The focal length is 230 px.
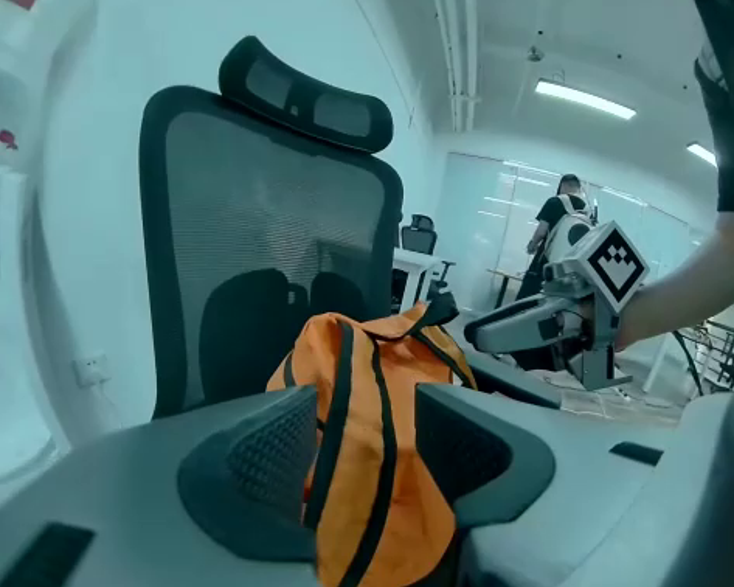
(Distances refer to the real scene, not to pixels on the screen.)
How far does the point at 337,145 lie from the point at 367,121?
92 millimetres

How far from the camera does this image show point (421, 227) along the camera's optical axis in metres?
2.521

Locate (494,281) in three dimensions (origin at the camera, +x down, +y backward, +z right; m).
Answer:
(-0.150, -3.153, 1.840)

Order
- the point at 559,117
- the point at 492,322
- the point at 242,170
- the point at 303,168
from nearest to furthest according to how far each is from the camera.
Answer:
the point at 492,322, the point at 242,170, the point at 303,168, the point at 559,117

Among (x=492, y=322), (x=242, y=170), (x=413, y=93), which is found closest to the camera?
(x=492, y=322)

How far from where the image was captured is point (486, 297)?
10.903ft

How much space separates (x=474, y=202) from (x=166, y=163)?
12.070ft

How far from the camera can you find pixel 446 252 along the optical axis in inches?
135.57

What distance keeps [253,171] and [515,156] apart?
392.1 centimetres

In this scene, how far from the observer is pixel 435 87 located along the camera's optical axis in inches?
98.32

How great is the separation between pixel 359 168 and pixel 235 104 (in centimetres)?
27.5

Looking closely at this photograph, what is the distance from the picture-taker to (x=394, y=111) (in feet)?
5.595

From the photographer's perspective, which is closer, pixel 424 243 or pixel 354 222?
pixel 354 222

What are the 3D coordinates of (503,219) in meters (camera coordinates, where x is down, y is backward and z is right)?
(-1.070, -3.086, 2.029)

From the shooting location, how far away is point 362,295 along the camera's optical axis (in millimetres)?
495

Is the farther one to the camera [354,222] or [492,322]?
[354,222]

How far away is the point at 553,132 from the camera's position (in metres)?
2.505

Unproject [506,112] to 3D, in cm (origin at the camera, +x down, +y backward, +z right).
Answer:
(-271.5, -266.1, 214.0)

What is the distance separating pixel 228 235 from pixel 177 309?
130mm

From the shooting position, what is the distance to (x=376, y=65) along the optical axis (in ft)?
3.983

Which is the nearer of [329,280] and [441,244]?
[329,280]

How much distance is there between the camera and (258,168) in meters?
0.334

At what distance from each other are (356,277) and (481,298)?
11.081ft
